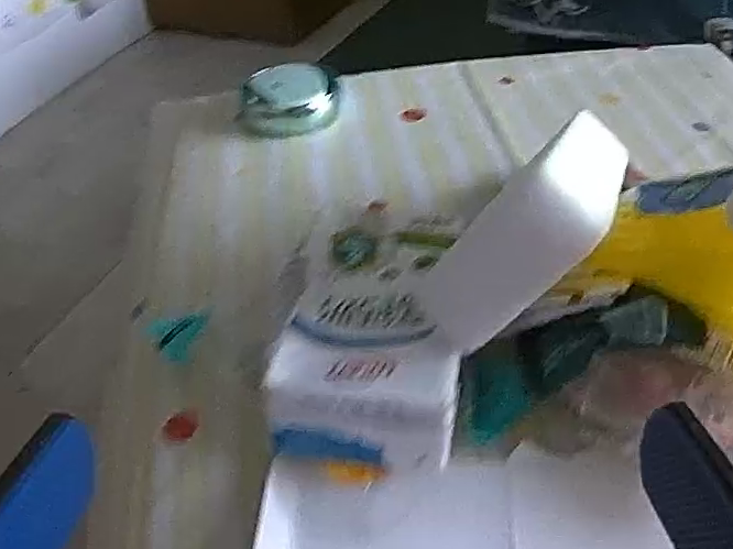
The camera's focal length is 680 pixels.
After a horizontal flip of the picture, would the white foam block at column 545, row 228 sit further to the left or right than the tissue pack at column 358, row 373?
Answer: Left
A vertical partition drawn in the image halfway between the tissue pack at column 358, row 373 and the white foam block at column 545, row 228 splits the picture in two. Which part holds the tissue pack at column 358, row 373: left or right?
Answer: Left
